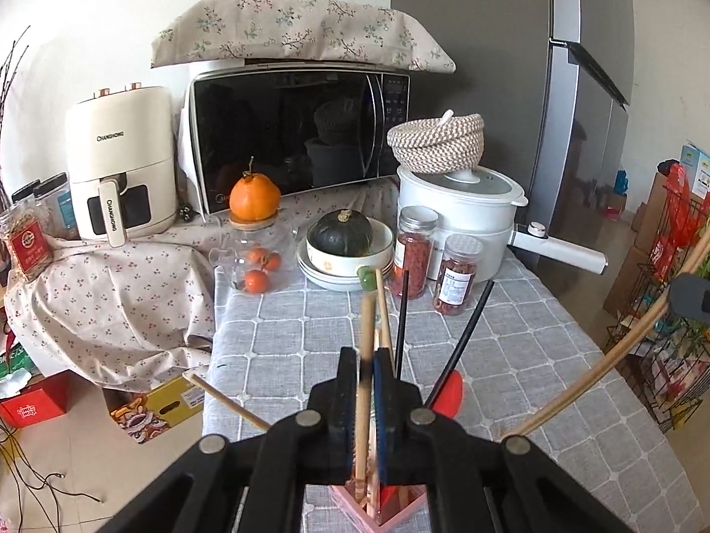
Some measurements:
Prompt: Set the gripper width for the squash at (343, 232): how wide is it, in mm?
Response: 105

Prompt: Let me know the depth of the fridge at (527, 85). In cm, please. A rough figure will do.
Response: 51

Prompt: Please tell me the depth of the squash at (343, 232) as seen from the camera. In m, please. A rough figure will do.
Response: 0.50

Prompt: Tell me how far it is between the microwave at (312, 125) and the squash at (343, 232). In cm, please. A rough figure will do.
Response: 22

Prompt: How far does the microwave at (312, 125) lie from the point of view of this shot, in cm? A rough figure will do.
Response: 52

